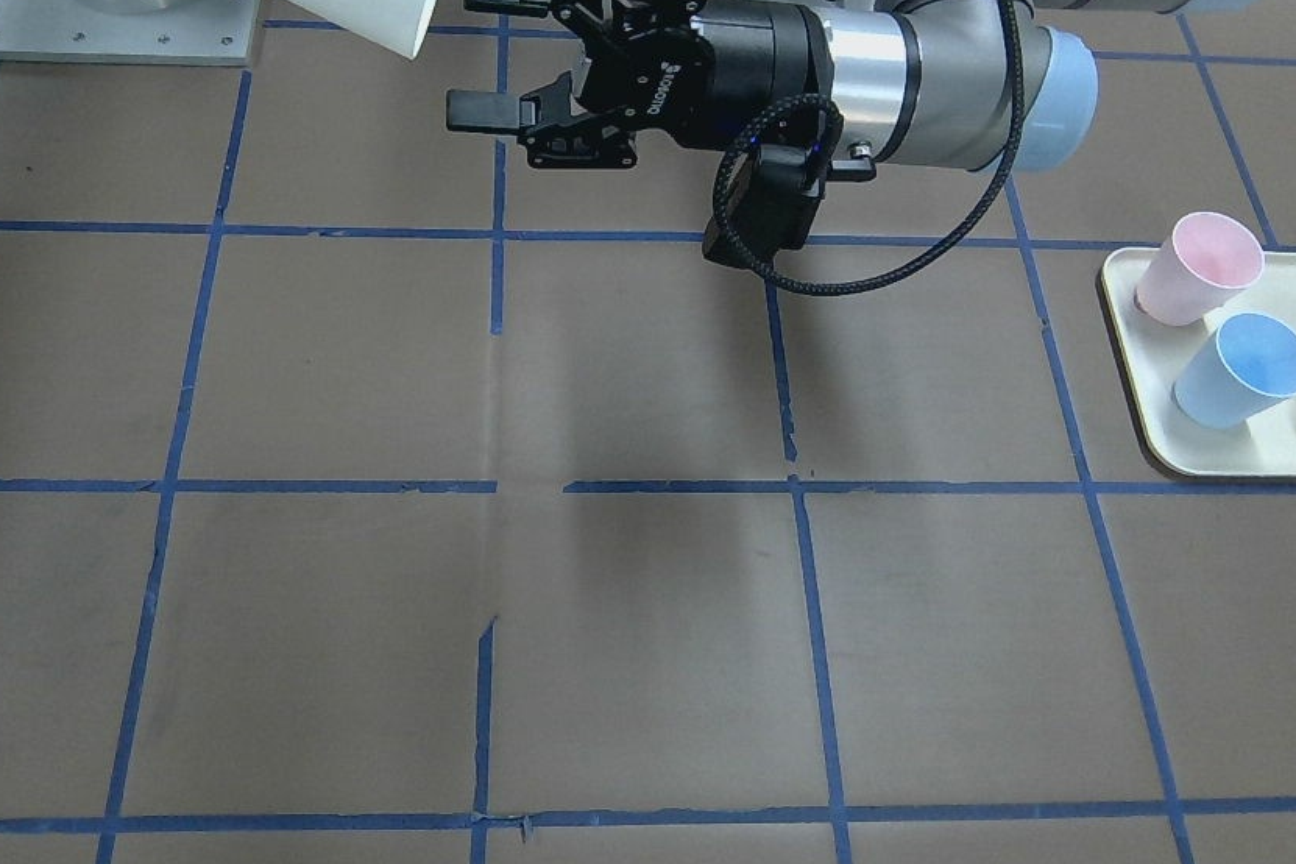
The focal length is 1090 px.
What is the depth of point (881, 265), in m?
0.984
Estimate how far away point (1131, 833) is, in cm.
74.7
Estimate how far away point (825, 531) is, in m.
0.847
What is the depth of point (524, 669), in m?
0.783
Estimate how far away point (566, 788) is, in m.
0.743
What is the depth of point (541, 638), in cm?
79.7
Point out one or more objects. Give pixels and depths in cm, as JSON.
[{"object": "pink plastic cup", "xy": [1207, 259], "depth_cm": 93.9}, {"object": "cream plastic tray", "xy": [1239, 359], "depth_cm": 89.5}, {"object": "blue cup on tray", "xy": [1253, 364], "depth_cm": 89.5}]
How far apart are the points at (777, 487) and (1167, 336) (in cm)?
38.1
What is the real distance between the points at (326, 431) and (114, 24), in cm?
48.3
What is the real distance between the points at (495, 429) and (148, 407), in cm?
27.8
